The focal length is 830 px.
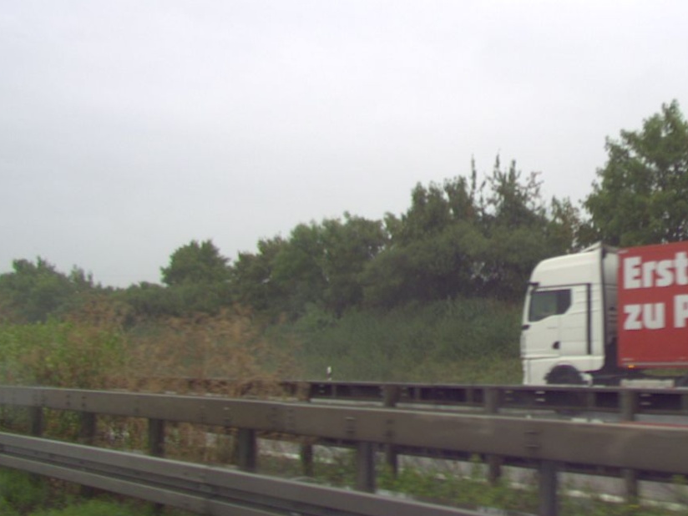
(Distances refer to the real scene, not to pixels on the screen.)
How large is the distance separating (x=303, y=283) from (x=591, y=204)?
2302cm

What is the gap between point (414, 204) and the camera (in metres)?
47.9

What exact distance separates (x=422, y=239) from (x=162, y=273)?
37.1 m

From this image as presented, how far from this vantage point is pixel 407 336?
133 ft

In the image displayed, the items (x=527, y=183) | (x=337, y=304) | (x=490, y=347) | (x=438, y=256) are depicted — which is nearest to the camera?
(x=490, y=347)

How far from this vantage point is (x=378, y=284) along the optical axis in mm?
46182

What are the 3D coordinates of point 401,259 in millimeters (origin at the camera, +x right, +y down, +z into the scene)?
(2980, 26, 43348)

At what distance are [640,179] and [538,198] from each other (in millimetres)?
12785

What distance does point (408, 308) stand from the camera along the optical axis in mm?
45245

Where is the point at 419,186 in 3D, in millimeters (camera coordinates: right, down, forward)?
(4326, -3910, 47737)

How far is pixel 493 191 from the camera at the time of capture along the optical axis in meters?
46.0

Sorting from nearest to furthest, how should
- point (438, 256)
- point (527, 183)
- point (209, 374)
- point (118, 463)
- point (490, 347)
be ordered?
point (209, 374), point (118, 463), point (490, 347), point (438, 256), point (527, 183)

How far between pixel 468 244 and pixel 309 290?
1333 centimetres

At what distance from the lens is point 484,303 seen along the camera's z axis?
1675 inches

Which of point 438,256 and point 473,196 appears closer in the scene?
point 438,256

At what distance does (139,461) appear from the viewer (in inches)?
440

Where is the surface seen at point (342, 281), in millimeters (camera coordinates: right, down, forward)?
(33, 1348, 50013)

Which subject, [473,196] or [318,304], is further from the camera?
[318,304]

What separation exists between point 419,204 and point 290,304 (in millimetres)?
13182

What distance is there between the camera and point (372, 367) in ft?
130

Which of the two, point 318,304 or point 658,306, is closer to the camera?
point 658,306

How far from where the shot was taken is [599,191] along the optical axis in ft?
130

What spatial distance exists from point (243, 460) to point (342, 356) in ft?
110
